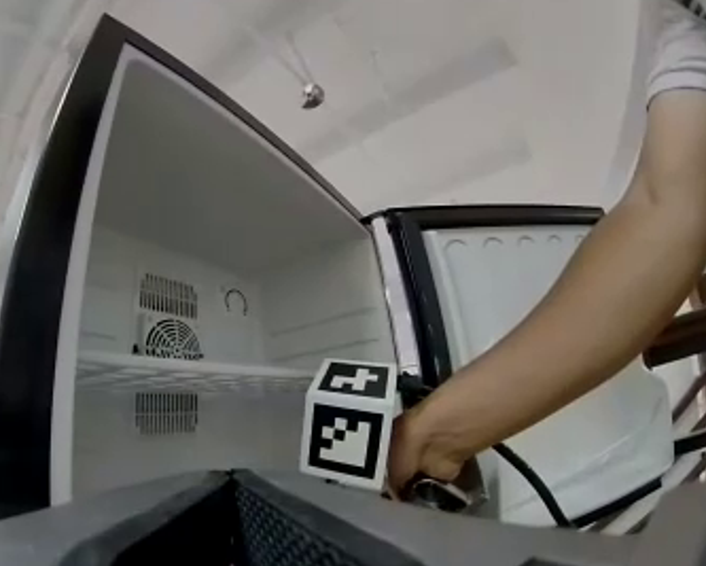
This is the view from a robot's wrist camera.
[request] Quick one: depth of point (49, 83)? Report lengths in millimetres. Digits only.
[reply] 1553
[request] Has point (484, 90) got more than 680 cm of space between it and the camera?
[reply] No
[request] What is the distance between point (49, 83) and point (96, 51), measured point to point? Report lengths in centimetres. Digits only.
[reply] 294.6
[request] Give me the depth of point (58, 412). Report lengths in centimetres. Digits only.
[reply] 7.2
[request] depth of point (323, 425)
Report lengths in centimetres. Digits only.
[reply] 23.4
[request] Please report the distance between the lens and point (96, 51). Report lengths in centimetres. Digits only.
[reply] 13.0
